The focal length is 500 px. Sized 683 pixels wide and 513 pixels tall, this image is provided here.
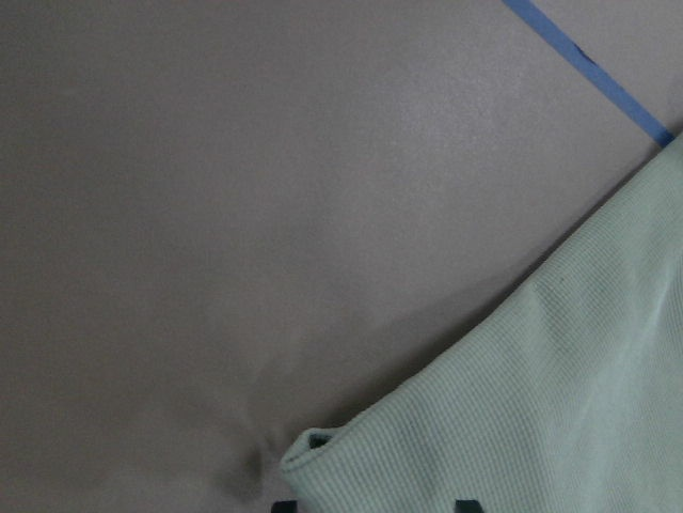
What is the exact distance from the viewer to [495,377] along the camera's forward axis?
196 millimetres

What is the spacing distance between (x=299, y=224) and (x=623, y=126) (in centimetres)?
16.4

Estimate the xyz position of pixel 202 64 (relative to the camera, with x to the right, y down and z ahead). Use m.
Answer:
(-0.046, -0.064, 0.162)

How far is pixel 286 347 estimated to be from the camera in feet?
0.552

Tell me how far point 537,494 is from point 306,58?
19.0 centimetres

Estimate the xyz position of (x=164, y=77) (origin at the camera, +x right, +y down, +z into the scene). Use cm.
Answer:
(-5.6, -5.8, 15.7)

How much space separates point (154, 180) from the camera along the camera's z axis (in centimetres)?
15.5

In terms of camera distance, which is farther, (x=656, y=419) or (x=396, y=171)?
(x=656, y=419)

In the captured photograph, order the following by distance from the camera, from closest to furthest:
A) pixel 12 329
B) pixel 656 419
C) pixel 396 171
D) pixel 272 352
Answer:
pixel 12 329, pixel 272 352, pixel 396 171, pixel 656 419

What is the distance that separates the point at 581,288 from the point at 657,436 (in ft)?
0.281

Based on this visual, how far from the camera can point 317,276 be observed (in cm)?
17.3

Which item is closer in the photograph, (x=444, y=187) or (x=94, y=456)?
(x=94, y=456)

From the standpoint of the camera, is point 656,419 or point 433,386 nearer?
point 433,386

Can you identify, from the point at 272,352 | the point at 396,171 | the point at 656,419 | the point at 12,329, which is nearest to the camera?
the point at 12,329

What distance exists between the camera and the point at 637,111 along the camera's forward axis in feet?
0.767

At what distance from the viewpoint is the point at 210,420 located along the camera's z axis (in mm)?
159

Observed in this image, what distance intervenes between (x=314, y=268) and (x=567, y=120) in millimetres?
134

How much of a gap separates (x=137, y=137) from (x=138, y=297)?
1.95 inches

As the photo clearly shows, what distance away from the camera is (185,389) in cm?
15.6

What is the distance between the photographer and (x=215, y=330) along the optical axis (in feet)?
0.524

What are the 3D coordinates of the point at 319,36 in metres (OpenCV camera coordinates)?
(-0.008, -0.079, 0.177)

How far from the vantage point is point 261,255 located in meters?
0.167

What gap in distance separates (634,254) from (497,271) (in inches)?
3.04
